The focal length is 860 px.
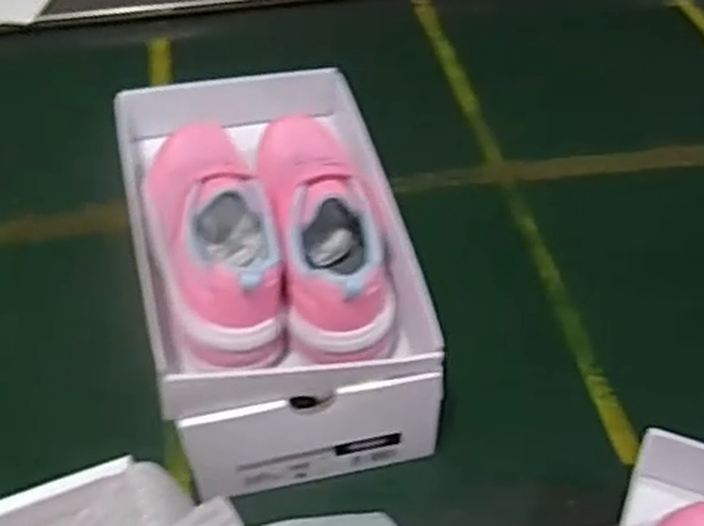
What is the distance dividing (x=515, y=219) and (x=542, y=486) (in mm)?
275

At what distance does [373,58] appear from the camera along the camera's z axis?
1.147 metres

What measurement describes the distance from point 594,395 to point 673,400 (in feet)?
1.439

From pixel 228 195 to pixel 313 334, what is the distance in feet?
0.369

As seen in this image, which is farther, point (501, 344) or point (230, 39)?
point (230, 39)

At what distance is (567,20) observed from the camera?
4.331 ft

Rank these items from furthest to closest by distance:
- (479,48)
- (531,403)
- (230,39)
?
(479,48) > (230,39) > (531,403)

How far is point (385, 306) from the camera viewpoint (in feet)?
2.010

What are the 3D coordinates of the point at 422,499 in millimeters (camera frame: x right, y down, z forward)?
(52, 177, 646)

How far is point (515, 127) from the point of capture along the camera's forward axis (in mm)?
1411

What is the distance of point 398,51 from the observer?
1.153m

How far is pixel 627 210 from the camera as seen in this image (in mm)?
1140

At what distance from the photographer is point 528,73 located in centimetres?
138.0

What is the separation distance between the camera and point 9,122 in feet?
3.171

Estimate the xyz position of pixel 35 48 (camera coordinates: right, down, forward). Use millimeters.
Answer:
(-397, -269, 1056)

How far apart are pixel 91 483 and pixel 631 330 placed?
0.819 meters

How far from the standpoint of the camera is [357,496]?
0.637 metres

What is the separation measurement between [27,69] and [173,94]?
403mm

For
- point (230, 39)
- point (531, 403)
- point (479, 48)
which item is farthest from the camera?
point (479, 48)

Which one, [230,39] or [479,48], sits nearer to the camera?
[230,39]

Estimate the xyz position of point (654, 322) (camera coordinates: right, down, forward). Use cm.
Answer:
(39.0, 7.6, 112.6)

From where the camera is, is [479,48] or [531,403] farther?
[479,48]

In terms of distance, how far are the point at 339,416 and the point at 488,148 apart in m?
0.437
